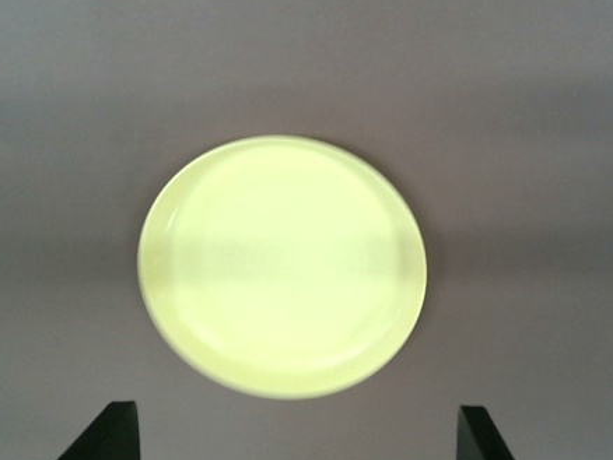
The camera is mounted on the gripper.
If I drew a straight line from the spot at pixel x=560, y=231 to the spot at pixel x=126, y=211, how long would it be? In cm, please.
28.3cm.
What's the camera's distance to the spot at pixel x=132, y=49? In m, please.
0.324m.
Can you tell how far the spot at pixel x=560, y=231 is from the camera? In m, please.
0.340m.
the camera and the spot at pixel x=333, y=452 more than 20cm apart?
Yes.
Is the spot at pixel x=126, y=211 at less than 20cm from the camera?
No.
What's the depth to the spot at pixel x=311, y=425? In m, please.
0.412m.
